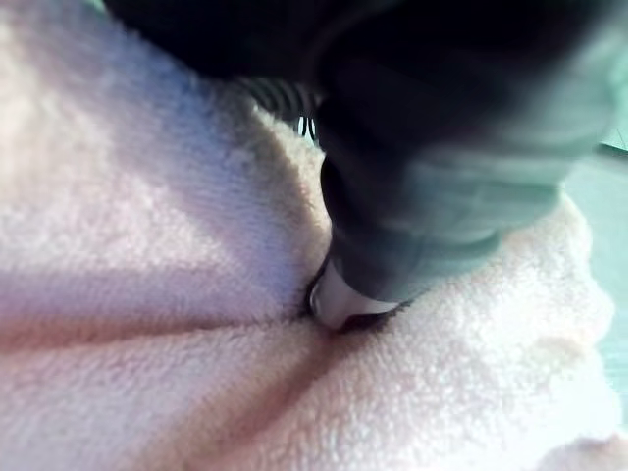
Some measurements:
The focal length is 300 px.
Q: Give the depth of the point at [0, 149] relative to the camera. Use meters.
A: 0.094 meters from the camera.
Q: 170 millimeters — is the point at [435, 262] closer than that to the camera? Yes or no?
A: yes
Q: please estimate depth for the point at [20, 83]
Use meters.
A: Around 0.096 meters.
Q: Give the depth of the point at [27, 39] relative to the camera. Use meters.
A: Roughly 0.096 meters from the viewpoint.
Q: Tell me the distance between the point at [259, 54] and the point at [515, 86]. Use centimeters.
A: 6.8 centimeters or so.
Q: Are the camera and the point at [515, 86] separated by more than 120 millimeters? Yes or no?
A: no
